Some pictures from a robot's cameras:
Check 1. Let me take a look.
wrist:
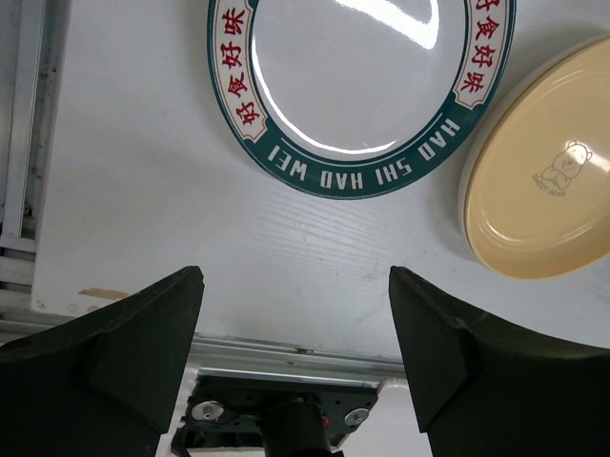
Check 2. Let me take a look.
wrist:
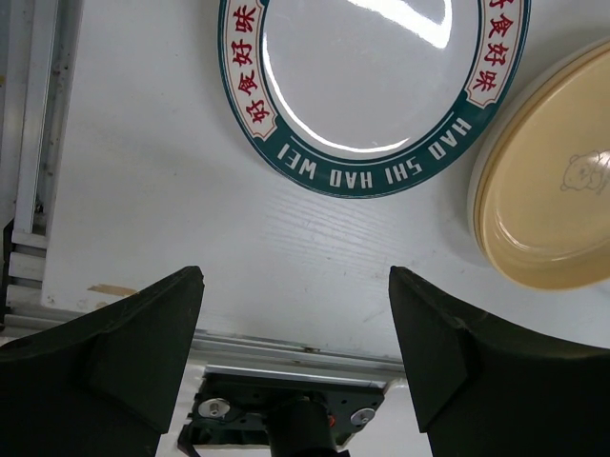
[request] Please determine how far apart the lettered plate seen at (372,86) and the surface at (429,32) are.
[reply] approx. 4.4 centimeters
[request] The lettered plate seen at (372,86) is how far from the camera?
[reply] approx. 22.8 centimeters
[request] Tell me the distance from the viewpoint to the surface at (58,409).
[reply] approx. 6.4 centimeters
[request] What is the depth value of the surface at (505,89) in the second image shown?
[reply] approx. 23.2 centimeters
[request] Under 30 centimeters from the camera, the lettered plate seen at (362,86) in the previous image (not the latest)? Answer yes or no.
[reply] yes
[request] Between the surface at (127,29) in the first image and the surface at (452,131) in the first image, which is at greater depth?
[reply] the surface at (452,131) in the first image
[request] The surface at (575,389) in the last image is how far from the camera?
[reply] approx. 4.9 centimeters
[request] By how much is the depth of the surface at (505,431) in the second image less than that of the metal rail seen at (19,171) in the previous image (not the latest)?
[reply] 16.4 centimeters
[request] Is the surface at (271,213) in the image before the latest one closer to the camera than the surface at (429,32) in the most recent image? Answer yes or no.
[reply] no
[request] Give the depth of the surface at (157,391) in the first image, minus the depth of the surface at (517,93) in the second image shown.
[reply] -15.5 centimeters
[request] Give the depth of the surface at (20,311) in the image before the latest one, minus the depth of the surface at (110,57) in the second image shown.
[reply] 8.2 centimeters
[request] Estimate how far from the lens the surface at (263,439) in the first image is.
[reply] approx. 35.3 centimeters
